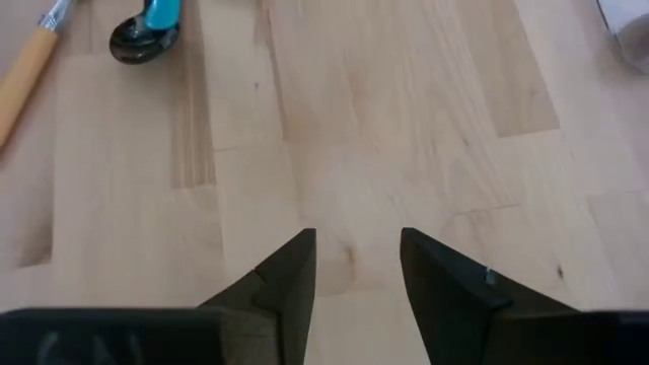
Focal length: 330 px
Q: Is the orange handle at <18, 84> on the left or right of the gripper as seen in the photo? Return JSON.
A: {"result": "left"}
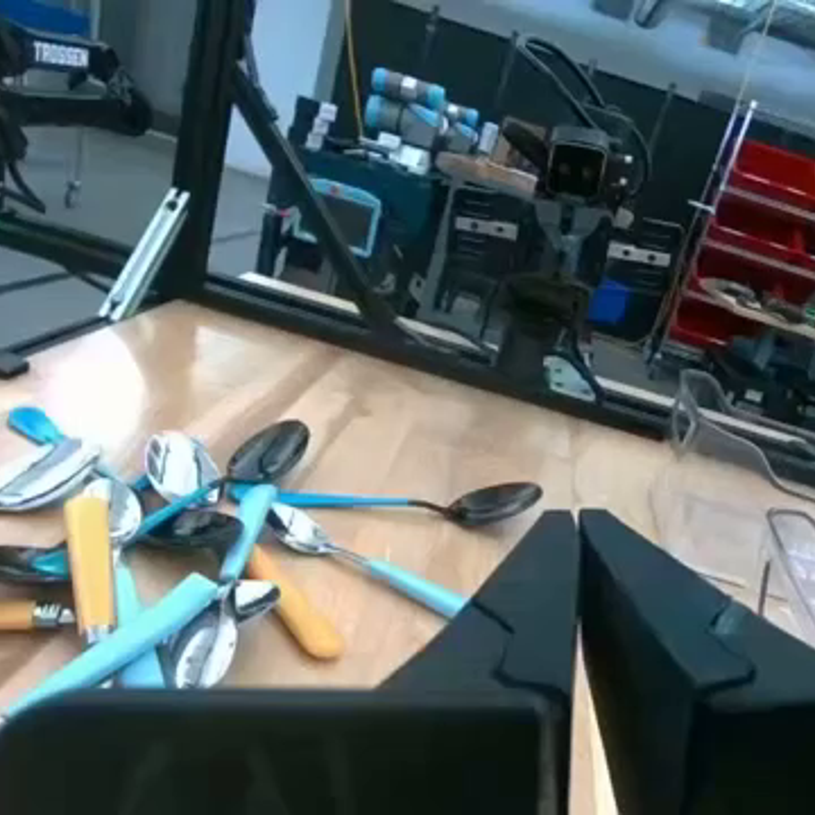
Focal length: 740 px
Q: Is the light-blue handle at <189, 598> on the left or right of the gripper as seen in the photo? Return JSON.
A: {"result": "left"}
